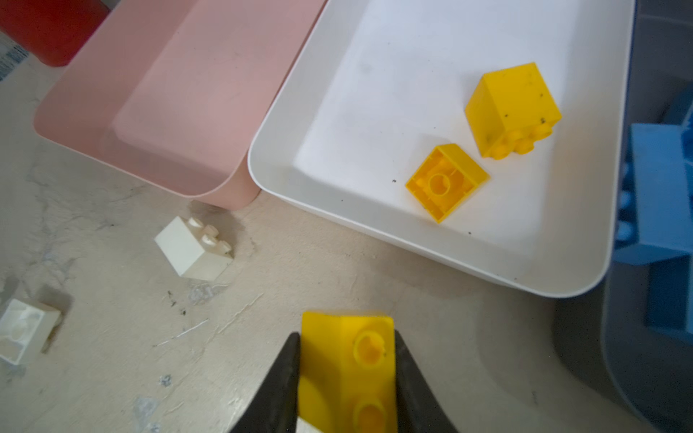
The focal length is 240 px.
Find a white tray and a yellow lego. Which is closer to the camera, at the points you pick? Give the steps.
White tray: pixel (374, 74), depth ≈ 20.1 cm
Yellow lego: pixel (349, 374), depth ≈ 7.1 cm
Depths: 7.1 < 20.1
Answer: yellow lego
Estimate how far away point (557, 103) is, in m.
0.172
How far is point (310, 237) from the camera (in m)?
0.168
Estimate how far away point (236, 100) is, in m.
0.212
